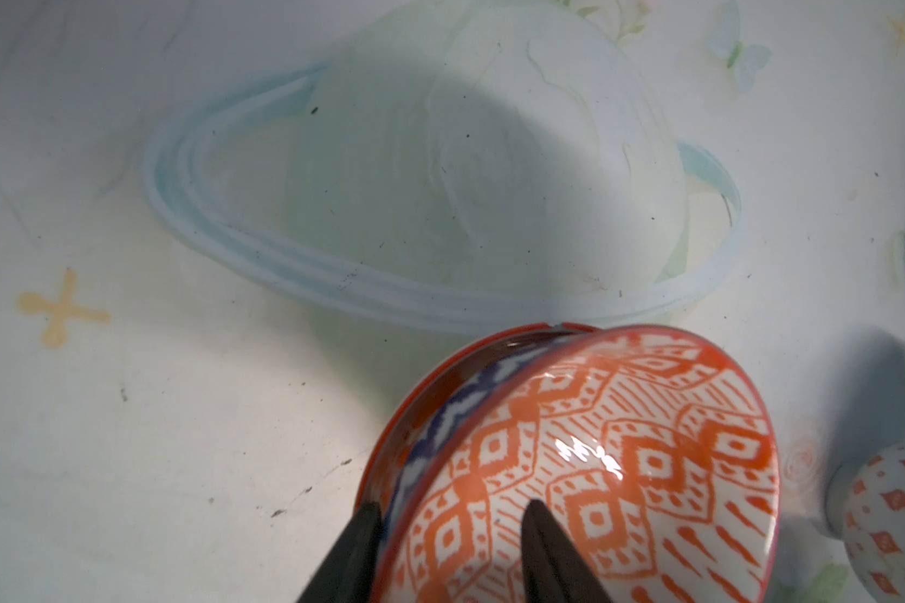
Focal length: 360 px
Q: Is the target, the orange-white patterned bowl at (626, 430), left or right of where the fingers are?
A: Right, as far as I can tell.
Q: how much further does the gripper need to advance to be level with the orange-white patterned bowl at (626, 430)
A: Looks like 30 millimeters.
